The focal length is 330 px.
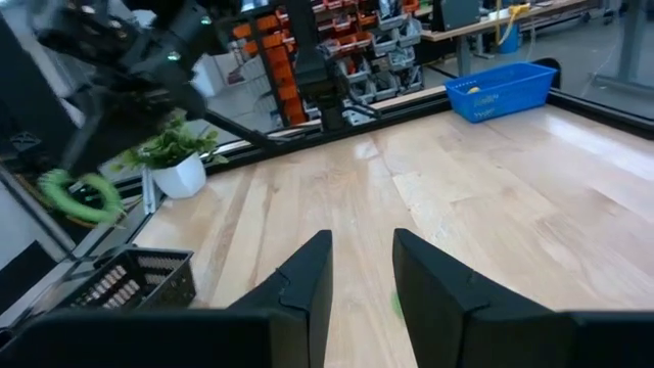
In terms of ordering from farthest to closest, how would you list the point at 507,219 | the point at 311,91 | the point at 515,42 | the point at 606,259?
the point at 515,42
the point at 311,91
the point at 507,219
the point at 606,259

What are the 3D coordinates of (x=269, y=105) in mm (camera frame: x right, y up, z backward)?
(-518, 697, -2887)

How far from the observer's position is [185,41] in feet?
1.07

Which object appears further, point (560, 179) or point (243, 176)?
point (243, 176)

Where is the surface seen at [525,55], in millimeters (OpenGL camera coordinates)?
(2140, 1410, -3556)

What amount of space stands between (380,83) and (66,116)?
7.923ft

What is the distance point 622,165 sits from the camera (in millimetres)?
366

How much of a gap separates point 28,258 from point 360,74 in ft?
8.08

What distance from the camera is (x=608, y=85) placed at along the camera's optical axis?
2515 mm

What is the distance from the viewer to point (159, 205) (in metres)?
0.62

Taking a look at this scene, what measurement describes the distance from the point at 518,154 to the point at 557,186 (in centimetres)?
9.0

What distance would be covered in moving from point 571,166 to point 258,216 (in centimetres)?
41.1

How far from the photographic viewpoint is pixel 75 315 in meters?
0.04

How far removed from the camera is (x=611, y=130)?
43.4 cm

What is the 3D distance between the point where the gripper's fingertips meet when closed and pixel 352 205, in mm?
334

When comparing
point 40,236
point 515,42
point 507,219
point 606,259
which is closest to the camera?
point 606,259

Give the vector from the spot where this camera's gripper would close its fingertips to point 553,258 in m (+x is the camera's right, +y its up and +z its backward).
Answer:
(0.184, -0.044, -0.174)

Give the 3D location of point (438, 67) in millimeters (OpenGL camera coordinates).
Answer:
(1186, 1265, -3542)

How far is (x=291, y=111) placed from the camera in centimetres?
272.4

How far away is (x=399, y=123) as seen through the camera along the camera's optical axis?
2.187 feet

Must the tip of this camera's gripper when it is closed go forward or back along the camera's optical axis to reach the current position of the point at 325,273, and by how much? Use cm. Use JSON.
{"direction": "back", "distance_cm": 3.0}

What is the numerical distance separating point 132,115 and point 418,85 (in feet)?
7.23

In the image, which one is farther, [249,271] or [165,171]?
[165,171]

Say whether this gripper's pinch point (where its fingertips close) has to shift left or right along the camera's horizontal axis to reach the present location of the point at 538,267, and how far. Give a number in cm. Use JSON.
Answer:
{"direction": "right", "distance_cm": 16.8}

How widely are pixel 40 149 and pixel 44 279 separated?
6.727ft

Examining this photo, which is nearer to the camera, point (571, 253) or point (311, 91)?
point (571, 253)

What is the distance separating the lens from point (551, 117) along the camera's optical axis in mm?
514
